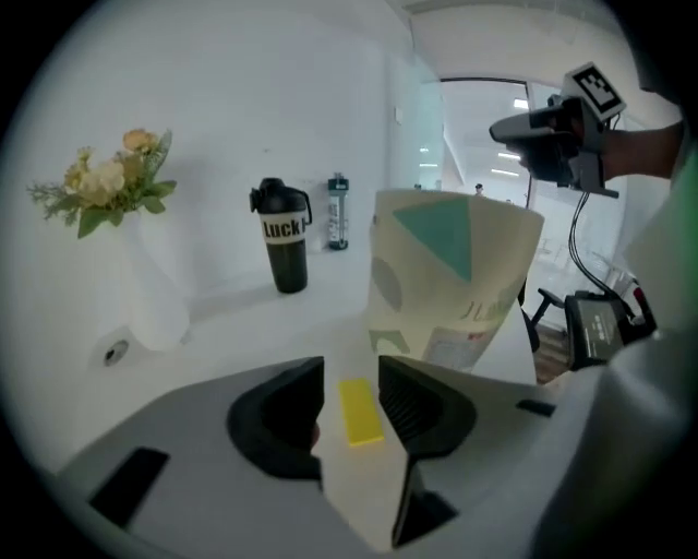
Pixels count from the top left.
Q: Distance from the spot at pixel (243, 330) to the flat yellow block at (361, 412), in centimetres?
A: 21cm
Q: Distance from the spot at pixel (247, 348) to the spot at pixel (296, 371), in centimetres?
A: 17cm
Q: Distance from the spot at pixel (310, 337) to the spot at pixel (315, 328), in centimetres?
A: 2cm
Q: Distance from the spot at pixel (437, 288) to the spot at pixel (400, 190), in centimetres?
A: 8cm
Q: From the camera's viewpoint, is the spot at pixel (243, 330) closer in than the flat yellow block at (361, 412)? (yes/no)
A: No
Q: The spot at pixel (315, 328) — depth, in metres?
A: 0.24m
